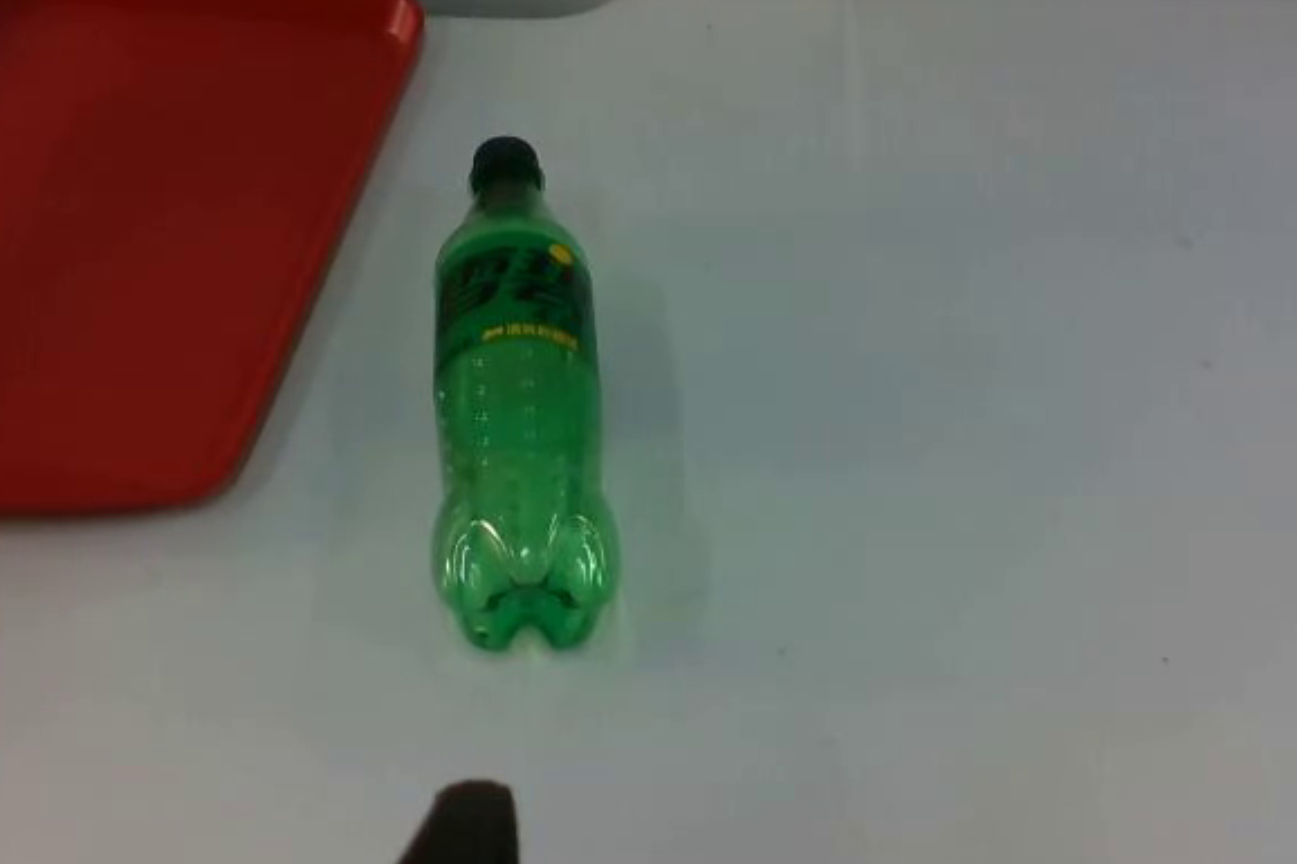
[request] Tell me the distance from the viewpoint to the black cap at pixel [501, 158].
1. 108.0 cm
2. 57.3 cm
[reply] 2. 57.3 cm
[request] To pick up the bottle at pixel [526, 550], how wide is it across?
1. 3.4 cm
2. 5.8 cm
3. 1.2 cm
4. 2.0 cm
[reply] 2. 5.8 cm
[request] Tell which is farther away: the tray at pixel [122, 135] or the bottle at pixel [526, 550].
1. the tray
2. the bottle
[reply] 1. the tray
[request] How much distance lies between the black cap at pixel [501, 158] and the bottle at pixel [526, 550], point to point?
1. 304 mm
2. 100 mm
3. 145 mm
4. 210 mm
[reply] 4. 210 mm
